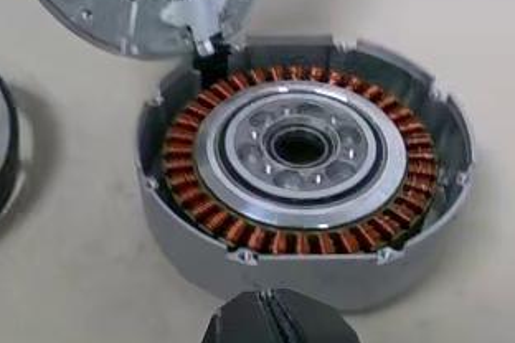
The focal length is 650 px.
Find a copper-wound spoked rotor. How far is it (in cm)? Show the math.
Location: (291, 160)
Opposite edges: (162, 159), (436, 159)
Span in pixels = 436 - 162 = 274 px
Physical span: about 7.6 cm
Distance from the camera = focal length * physical span / span in pixels = 650 * 7.6 / 274 = 18.0 cm
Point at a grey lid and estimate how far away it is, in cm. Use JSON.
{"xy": [141, 25], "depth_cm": 18.8}
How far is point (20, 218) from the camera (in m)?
0.194
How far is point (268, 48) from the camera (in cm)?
20.5
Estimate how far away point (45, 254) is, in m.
0.186
